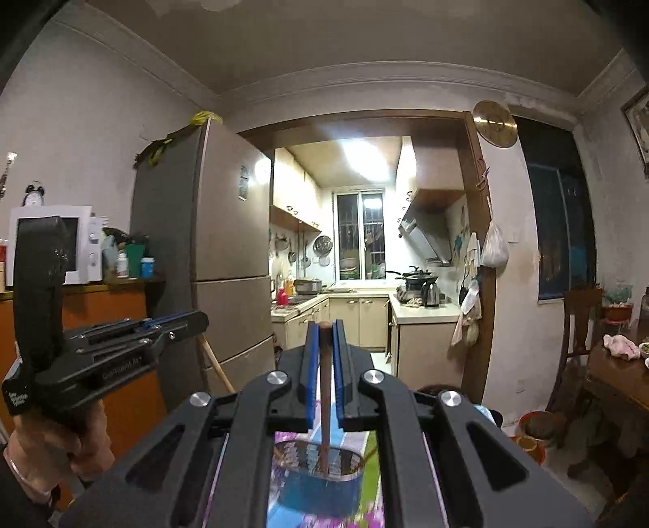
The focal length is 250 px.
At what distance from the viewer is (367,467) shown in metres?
0.397

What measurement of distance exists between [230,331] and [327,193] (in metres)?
3.044

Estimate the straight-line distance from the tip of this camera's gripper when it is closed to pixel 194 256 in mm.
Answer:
898

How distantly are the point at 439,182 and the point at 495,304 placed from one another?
2.967 feet

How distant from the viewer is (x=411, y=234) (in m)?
2.729

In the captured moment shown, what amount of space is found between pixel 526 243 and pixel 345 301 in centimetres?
233.9

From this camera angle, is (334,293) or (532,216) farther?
(334,293)

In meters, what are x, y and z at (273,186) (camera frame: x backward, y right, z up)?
(-2.004, -0.451, 0.702)

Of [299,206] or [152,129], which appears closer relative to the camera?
[152,129]

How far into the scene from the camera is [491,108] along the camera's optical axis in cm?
114.2

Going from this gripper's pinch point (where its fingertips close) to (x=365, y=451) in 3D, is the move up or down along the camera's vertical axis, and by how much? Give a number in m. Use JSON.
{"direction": "down", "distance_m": 0.380}

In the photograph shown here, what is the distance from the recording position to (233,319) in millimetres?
1058

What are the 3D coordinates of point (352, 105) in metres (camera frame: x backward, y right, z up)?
(-1.384, 0.175, 1.079)

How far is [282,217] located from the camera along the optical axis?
246.9cm

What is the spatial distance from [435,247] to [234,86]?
225.4 cm

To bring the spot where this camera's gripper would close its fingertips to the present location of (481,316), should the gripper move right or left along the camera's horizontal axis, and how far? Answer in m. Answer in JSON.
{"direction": "right", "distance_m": 0.948}

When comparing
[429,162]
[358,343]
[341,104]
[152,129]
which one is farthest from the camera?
[358,343]

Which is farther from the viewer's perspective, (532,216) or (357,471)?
(532,216)

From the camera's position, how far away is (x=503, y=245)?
1165 millimetres

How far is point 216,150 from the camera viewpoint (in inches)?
36.16

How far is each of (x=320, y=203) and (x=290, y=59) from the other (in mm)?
2383

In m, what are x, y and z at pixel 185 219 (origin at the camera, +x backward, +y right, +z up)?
(-0.882, -0.573, 0.199)

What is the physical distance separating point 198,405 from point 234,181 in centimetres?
116.5

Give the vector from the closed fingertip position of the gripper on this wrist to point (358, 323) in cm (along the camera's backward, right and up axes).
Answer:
(-302.3, 41.4, -67.3)

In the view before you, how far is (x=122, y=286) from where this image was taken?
723 millimetres

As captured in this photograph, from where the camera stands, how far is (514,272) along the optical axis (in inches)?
46.59

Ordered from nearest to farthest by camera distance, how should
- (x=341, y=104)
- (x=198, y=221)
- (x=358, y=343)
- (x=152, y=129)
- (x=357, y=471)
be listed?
1. (x=357, y=471)
2. (x=198, y=221)
3. (x=152, y=129)
4. (x=341, y=104)
5. (x=358, y=343)
